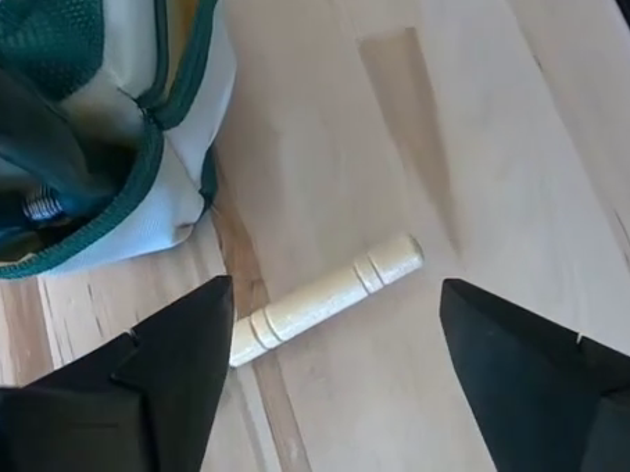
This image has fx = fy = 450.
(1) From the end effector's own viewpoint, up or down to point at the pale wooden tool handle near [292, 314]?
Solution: down
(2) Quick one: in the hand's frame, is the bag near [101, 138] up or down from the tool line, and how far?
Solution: up 4 centimeters
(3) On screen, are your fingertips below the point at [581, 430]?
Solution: no
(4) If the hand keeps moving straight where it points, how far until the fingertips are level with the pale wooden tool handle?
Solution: 7 centimeters
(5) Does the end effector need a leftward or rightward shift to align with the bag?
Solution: left
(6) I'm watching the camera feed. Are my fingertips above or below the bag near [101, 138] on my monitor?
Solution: below
